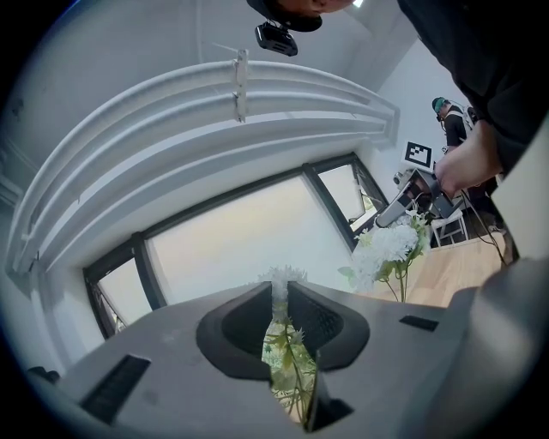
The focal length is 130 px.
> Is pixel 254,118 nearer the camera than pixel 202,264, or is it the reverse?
pixel 254,118
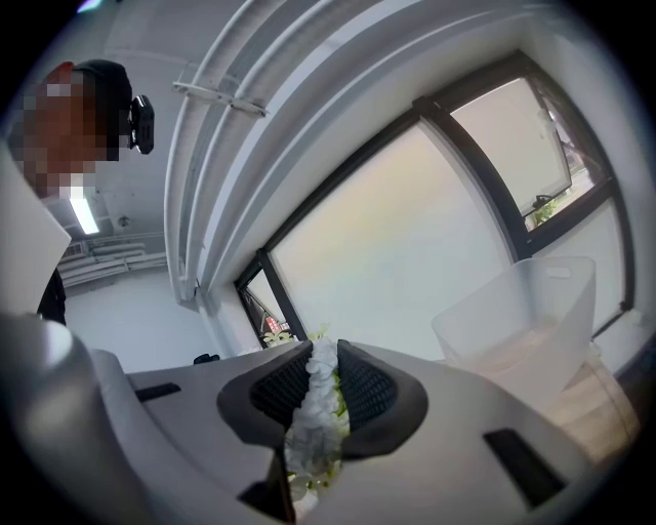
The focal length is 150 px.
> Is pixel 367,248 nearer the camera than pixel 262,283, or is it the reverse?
pixel 367,248
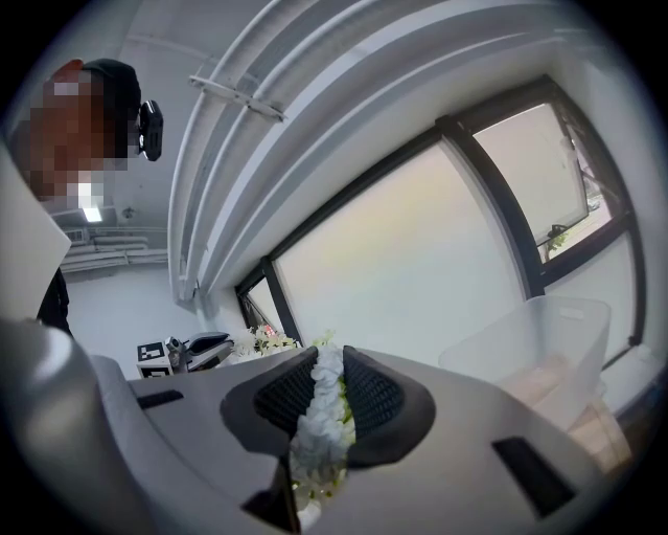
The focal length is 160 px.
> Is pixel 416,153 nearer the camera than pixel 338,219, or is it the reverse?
pixel 416,153
